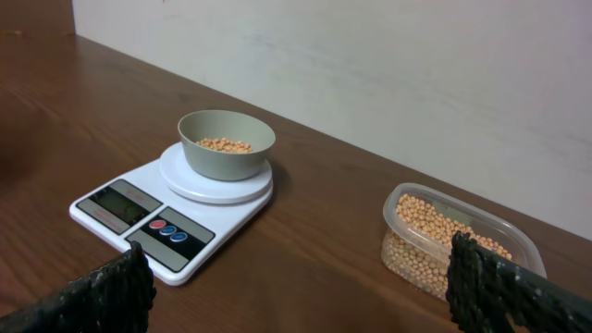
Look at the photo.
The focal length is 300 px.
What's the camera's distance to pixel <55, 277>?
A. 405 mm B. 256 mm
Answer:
B.
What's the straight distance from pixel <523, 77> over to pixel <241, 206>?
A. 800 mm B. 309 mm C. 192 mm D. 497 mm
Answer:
D.
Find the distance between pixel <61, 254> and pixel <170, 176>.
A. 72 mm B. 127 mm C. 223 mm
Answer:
B.
